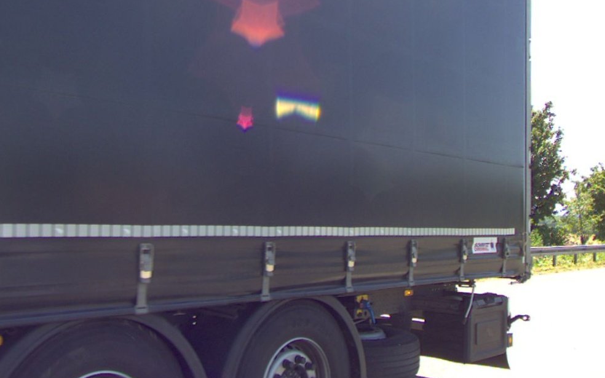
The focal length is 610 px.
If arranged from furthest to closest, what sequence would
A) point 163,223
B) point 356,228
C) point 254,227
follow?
point 356,228 → point 254,227 → point 163,223

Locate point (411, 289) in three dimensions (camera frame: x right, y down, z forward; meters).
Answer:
(0.90, 0.83, 5.30)

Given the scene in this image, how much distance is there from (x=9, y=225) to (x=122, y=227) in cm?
47

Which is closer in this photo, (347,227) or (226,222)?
(226,222)

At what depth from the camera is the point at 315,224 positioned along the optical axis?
3440mm

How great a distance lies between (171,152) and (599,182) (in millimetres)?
45178

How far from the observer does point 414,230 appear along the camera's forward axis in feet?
14.1

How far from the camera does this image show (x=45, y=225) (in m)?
2.27

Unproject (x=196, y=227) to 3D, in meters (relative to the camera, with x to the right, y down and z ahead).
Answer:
(-0.50, 0.17, 2.80)

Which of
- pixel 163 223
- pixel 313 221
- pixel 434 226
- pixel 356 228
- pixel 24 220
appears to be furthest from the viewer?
pixel 434 226

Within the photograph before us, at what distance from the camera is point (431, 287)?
18.2 ft

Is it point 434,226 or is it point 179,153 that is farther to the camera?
point 434,226

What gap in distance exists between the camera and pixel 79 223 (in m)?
2.36

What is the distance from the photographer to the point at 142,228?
2577 millimetres

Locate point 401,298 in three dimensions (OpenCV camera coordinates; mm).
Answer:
(809, 880, 5191)

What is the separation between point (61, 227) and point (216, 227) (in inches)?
30.8

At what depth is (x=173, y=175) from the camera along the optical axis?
284 centimetres

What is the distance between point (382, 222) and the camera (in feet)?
13.0

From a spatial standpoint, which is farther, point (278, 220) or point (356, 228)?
point (356, 228)

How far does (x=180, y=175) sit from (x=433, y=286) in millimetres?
3325

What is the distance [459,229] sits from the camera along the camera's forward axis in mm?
4752

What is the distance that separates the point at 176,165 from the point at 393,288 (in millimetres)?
2264

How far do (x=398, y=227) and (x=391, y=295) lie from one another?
1050 millimetres
